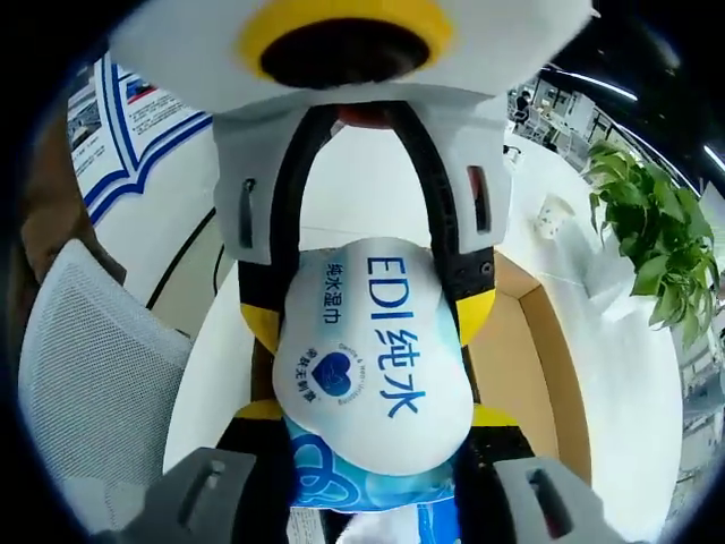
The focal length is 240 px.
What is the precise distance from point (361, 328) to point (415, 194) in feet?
1.32

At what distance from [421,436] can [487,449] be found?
2.4 cm

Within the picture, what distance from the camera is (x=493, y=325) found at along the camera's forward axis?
0.20 metres

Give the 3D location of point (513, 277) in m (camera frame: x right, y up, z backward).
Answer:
(0.153, 0.016, -0.233)

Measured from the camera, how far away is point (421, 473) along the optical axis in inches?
2.47

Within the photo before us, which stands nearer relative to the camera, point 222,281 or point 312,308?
point 312,308

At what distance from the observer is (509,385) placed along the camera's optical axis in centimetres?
17.5

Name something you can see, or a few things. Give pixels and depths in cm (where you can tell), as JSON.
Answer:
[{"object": "box", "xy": [521, 363], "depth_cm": 20.4}, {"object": "paper cup", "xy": [552, 212], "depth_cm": 35.8}, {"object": "green plant", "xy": [651, 238]}]

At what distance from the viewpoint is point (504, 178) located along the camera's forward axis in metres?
0.07

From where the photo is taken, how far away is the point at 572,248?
400mm

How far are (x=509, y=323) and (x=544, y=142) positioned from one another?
5.83 metres

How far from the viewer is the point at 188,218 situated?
1263 mm

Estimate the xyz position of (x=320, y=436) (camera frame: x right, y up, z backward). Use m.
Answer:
(-0.019, -0.050, -0.070)

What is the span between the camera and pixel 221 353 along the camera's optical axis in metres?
0.23

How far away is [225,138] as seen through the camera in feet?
0.19

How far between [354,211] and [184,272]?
1493mm

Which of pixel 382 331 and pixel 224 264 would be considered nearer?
pixel 382 331

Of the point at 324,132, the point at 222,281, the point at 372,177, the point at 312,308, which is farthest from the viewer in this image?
the point at 222,281
